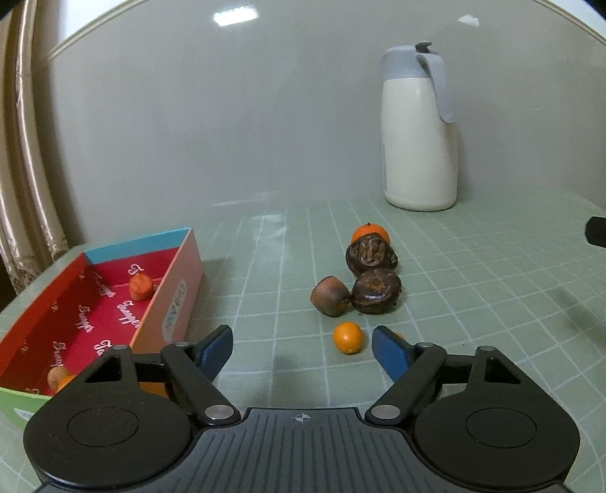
1. What gripper opening do I need for the small orange fruit? Roughly is fine.
~2 centimetres.
2. Camera distance of the small orange fruit? Roughly is fine.
~18 centimetres.
3. Along the viewing direction, how far away is the red-lined box? Roughly is fine.
~27 centimetres.
4. Camera distance of the grey lid? Roughly is fine.
~32 centimetres.
